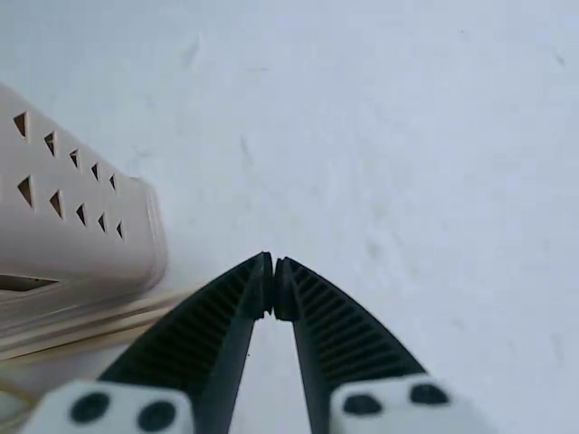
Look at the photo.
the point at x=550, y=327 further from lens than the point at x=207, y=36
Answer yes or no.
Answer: no
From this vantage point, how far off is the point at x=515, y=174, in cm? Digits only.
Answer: 24.8
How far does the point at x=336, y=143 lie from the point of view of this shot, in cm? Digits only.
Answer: 26.5
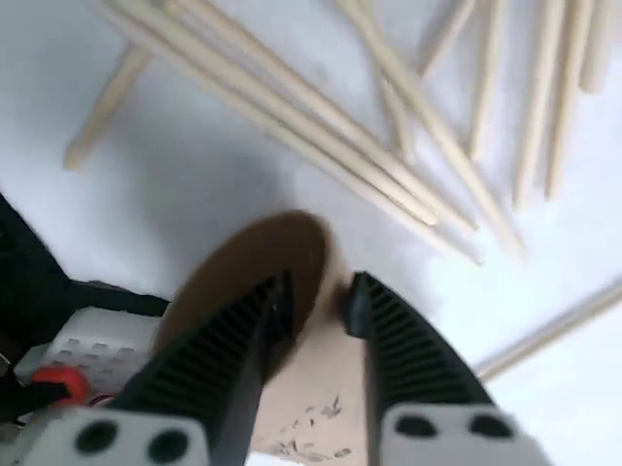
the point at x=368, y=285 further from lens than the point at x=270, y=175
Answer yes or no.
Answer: no
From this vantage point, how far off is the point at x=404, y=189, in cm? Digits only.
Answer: 15.2
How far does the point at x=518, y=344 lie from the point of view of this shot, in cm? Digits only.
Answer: 18.9
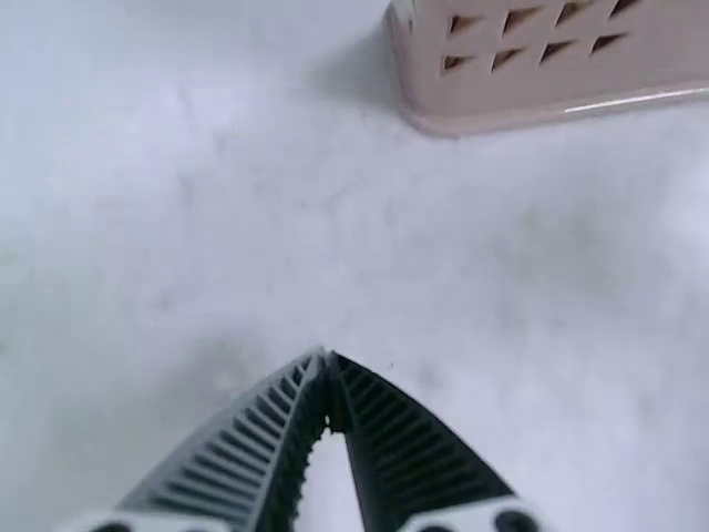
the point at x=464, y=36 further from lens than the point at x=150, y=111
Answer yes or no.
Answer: no
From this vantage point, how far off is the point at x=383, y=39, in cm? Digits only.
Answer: 20.8
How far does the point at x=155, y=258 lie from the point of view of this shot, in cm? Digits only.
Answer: 17.7
